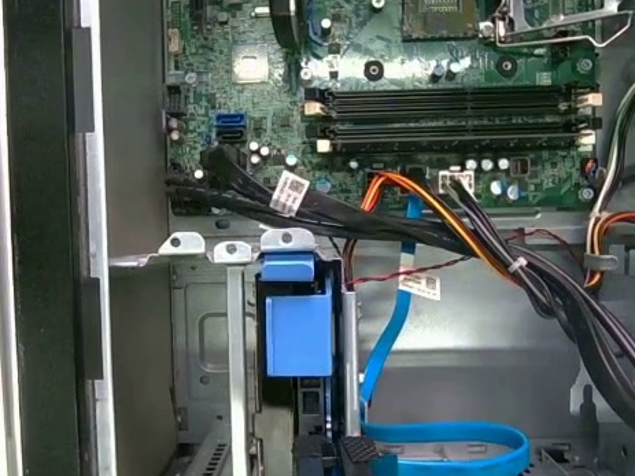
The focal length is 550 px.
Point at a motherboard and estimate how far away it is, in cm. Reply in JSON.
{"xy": [333, 54], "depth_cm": 31.2}
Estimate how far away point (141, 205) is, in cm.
26.3
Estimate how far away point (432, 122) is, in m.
0.302
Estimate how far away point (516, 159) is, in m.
0.303
